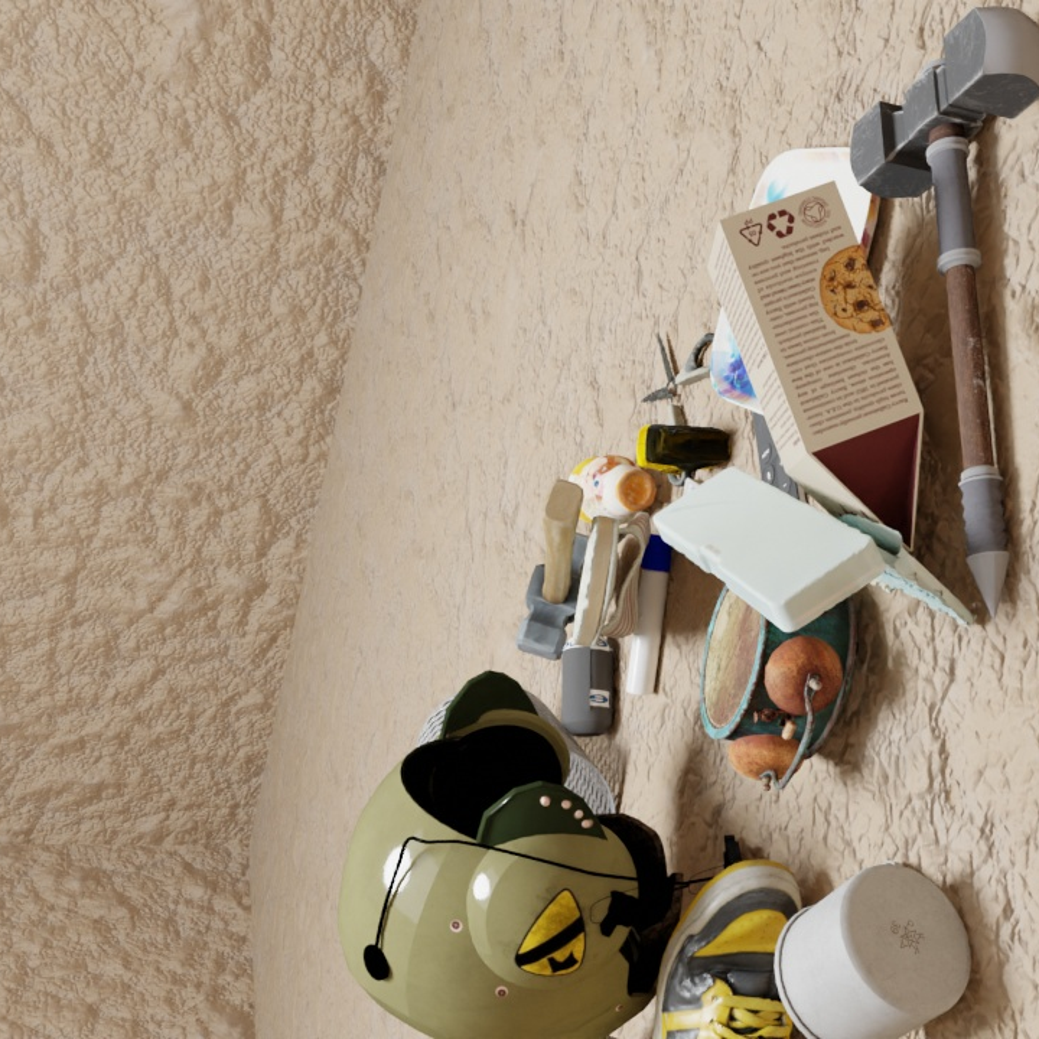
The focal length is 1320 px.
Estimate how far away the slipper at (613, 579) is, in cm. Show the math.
Opposite edges: (618, 520), (590, 646)
Actual span across the view ≈ 10.6 cm
Apparent span = √((618 − 590)² + (646 − 520)²) = 129 px
Depth = focal length × actual span / apparent span = 1320 × 10.6 / 129 = 108.5 cm
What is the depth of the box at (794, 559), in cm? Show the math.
Opposite edges: (668, 504), (973, 622)
Actual span across the view ≈ 19.0 cm
Apparent span = √((973 − 668)² + (622 − 504)²) = 327 px
Depth = focal length × actual span / apparent span = 1320 × 19.0 / 327 = 76.7 cm
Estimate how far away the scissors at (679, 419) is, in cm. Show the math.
Opposite edges: (703, 334), (689, 481)
Actual span across the view ≈ 12.5 cm
Apparent span = √((703 − 689)² + (481 − 334)²) = 148 px
Depth = focal length × actual span / apparent span = 1320 × 12.5 / 148 = 111.5 cm
